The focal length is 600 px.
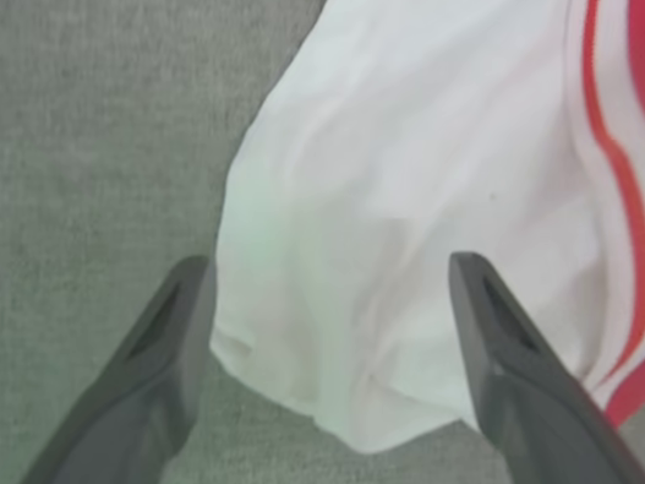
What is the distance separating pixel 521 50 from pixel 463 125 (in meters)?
0.026

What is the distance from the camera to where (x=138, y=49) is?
0.461 ft

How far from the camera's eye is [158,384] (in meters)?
0.082

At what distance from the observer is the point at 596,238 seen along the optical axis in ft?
0.451

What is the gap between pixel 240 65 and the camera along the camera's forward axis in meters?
0.145

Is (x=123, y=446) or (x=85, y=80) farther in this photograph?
(x=85, y=80)

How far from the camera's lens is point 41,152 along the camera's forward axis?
5.33 inches

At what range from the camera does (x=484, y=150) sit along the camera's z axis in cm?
13.9

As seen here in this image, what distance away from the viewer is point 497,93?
141 millimetres

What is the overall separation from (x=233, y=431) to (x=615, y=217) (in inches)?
3.99

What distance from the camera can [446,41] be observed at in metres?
0.144

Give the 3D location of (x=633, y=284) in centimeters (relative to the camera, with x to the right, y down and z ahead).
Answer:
(7.0, 1.0, 13.3)

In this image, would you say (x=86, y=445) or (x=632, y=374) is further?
(x=632, y=374)

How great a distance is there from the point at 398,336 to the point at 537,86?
70mm

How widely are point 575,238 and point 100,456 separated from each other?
0.112m

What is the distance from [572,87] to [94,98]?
0.374 ft

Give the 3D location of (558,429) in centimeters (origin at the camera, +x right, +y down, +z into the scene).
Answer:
(2.8, 2.2, 7.1)

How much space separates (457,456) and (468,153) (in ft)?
0.255

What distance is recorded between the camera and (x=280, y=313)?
0.139 m

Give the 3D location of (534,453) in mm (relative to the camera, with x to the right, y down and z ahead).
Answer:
(25, 25, 71)
